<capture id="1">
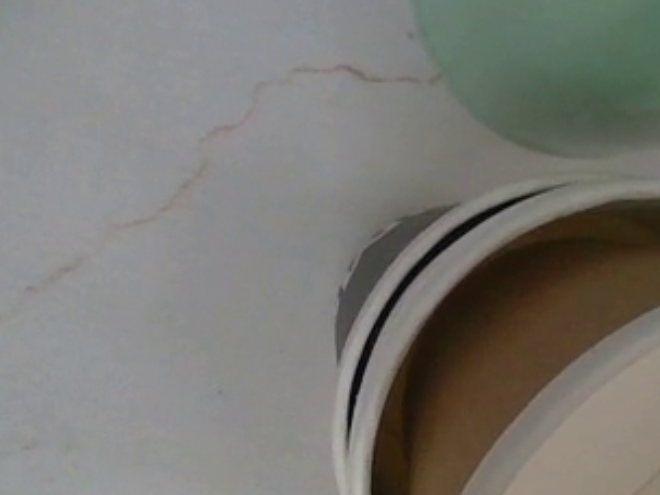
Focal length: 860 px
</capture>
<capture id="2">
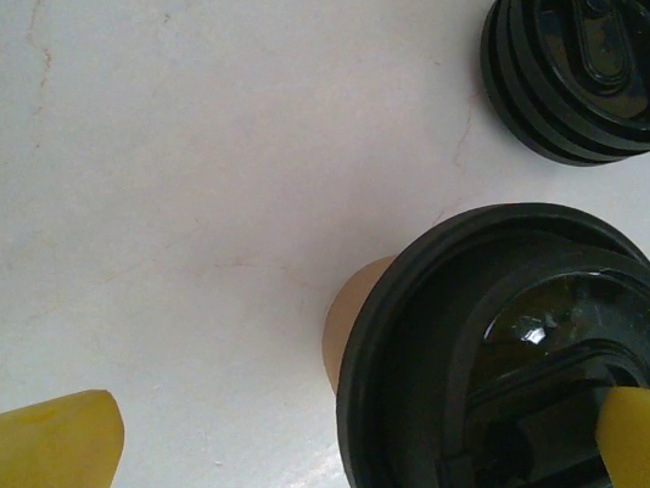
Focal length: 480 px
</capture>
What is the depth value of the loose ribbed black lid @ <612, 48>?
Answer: 183 mm
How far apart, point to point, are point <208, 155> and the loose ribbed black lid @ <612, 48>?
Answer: 165 mm
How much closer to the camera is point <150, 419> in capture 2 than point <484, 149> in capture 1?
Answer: 80 mm
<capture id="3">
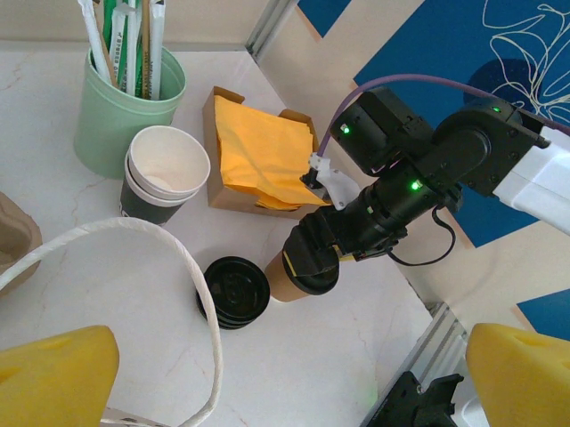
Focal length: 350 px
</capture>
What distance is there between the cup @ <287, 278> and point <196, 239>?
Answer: 144 mm
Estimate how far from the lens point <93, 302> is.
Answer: 392 mm
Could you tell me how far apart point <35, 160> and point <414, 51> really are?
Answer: 625 mm
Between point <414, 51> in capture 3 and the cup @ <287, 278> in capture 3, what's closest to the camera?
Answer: the cup @ <287, 278> in capture 3
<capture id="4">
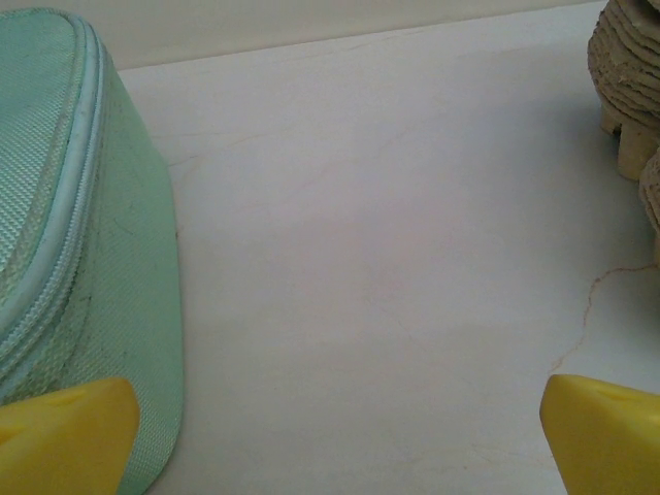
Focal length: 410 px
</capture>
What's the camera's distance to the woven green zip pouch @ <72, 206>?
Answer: 111 mm
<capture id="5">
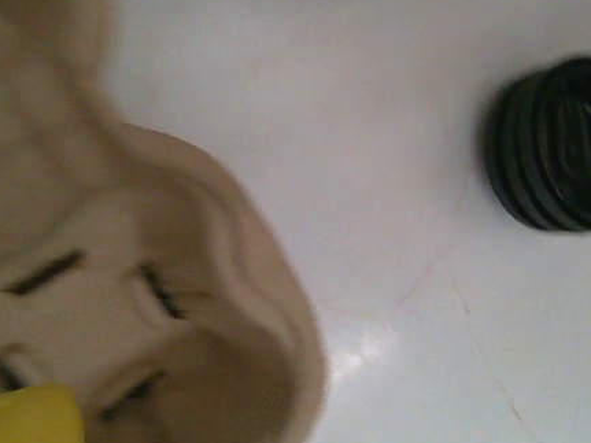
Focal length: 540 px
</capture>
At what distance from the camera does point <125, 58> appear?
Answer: 210 mm
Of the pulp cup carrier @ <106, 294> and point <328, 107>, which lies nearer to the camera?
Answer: the pulp cup carrier @ <106, 294>
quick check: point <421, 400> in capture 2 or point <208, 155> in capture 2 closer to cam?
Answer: point <421, 400> in capture 2
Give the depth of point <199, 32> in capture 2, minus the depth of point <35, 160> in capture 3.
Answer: -251 mm
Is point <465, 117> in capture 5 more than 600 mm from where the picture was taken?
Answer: no
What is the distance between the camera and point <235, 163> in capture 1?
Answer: 248 mm
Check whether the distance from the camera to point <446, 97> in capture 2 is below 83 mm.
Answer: no
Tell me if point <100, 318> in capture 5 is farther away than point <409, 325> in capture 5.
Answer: no
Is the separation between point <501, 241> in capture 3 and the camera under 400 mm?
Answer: no
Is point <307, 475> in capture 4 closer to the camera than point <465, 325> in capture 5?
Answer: yes
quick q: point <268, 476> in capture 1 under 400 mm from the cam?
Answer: yes
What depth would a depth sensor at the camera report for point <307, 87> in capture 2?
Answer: 188 mm
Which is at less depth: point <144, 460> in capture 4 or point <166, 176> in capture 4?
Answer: point <144, 460> in capture 4
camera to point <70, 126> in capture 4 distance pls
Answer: 135 mm
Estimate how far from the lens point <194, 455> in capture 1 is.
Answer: 252 mm
